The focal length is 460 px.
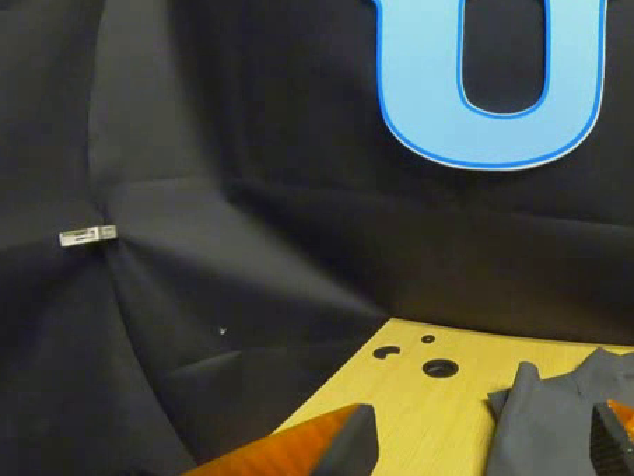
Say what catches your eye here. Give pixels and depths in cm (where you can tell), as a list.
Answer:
- garment (559,454): 38.8 cm
- black cloth wall (13,118)

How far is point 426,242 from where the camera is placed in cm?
66.0

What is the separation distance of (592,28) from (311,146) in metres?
0.444

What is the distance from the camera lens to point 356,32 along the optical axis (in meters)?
0.566

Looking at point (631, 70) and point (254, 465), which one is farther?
point (631, 70)

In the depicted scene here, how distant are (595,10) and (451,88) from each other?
217 millimetres

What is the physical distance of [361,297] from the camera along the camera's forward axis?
79.8cm

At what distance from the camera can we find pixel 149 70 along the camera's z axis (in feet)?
2.307

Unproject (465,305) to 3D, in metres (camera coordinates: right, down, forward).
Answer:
(0.236, 0.128, 0.692)

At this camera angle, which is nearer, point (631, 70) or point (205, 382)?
point (631, 70)

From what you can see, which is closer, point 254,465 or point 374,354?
point 254,465

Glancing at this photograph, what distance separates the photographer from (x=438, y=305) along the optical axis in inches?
28.39

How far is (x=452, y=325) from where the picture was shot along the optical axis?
0.730m

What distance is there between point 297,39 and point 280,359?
622 millimetres

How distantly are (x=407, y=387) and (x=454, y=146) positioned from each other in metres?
0.380

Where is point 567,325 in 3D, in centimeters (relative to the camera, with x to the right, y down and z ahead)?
(38.1, 16.5, 61.0)

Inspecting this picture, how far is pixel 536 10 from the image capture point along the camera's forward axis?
426 millimetres

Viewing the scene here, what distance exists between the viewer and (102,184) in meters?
0.685
